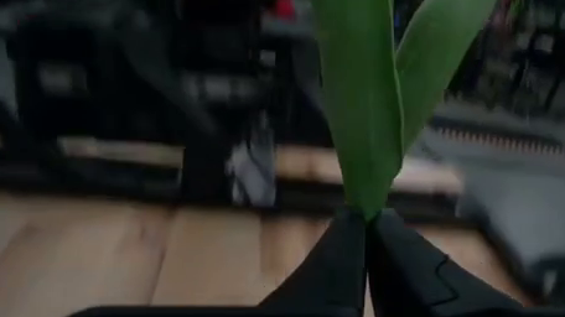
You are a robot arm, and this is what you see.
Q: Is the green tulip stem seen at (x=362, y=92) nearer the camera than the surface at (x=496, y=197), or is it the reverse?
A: green tulip stem seen at (x=362, y=92)
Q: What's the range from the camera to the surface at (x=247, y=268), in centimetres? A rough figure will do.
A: 40
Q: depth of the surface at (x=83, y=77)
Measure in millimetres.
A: 200
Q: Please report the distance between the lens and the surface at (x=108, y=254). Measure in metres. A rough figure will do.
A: 0.39
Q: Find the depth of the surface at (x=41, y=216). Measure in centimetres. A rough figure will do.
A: 43
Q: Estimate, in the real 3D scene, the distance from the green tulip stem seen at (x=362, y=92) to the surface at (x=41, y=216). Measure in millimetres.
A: 426
